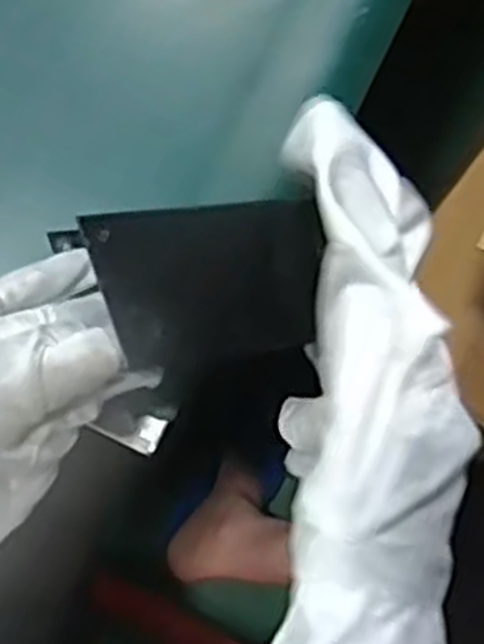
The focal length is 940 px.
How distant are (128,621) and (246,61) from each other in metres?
0.405

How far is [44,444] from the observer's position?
0.339 m

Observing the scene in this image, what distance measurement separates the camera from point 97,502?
0.679 meters

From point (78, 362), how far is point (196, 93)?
0.197 m

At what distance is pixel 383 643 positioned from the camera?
0.308 metres

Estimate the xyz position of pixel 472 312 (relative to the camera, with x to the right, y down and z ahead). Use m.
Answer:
(0.200, -0.010, 0.848)

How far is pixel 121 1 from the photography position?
471 millimetres

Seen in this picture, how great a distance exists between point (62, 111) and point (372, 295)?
22.8cm

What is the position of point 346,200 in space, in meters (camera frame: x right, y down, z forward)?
(0.037, -0.044, 0.339)

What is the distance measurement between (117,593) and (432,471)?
0.420 metres

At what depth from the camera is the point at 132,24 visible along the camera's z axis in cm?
47.0

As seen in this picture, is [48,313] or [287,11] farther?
[287,11]

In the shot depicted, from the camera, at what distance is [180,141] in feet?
1.545

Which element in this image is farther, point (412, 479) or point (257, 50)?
point (257, 50)

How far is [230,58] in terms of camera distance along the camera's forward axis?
47.3cm

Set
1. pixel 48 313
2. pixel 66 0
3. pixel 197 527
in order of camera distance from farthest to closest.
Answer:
pixel 197 527 → pixel 66 0 → pixel 48 313

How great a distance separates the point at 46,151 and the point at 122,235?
159mm

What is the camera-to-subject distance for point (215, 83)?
472 mm

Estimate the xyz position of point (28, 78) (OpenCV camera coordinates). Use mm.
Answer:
(-109, -125, 465)

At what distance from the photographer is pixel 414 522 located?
12.10 inches

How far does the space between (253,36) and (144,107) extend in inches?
2.63

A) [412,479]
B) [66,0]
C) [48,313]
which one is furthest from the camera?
[66,0]

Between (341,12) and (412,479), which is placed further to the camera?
(341,12)
